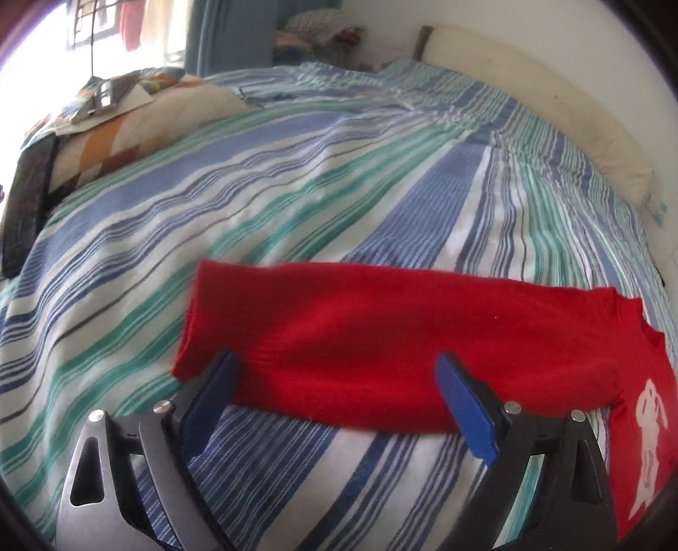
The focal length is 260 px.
- Tell me if point <185, 472> is nearer to the camera than 0.02 m. Write 1 for yes and 0 for no.
- 0
- Tell me if point <373, 134> is nearer to the camera than 0.15 m. Write 1 for yes and 0 for no.
- 0
- Tell me if point <442, 275> is nearer to the camera than 0.26 m. Write 1 for yes and 0 for no.
- 1
- Tell me if point <471, 315> is nearer to the camera than 0.094 m. Write 1 for yes and 0 for no.
- 0
